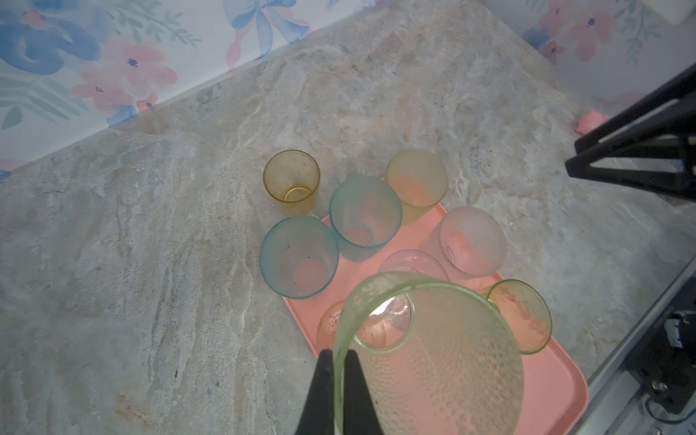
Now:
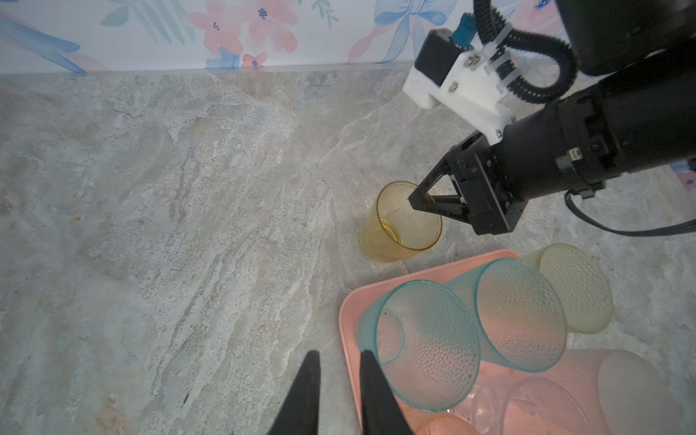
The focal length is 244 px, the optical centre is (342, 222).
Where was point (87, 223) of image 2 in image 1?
[57, 285]
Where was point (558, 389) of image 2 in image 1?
[414, 251]
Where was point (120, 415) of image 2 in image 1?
[132, 403]
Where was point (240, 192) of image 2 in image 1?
[169, 215]
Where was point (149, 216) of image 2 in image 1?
[103, 262]
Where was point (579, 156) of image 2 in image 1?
moved
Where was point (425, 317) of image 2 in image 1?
[295, 240]
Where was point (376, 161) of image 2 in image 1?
[274, 144]
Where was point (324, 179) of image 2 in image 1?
[235, 177]
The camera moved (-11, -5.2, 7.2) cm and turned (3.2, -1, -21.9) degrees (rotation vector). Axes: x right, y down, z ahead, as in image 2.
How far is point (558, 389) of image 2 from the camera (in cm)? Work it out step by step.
Match in image 1: (414, 251)
Lens distortion: small, but non-square pixels can throw off triangulation
Estimated depth ≈ 19.9 cm
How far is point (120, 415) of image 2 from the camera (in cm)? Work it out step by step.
Match in image 1: (132, 403)
Lens distortion: small, but non-square pixels can throw off triangulation
Estimated depth ≈ 22.2 cm
